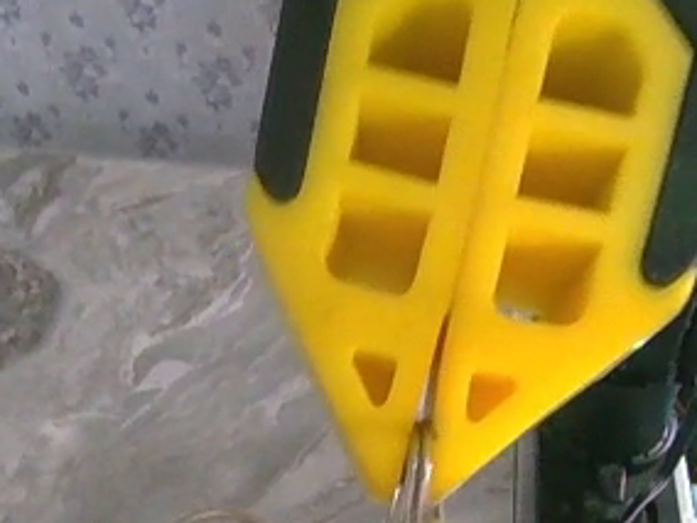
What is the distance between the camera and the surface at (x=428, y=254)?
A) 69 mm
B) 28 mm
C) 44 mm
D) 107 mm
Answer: D) 107 mm
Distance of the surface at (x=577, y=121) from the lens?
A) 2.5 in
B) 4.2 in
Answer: B) 4.2 in
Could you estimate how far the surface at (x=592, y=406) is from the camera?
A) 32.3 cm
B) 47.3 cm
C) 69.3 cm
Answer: B) 47.3 cm
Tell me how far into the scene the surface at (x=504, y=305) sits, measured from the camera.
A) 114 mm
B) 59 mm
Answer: A) 114 mm
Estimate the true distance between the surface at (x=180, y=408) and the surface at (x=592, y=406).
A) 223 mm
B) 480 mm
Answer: A) 223 mm
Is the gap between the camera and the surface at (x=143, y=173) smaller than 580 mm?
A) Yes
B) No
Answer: B) No
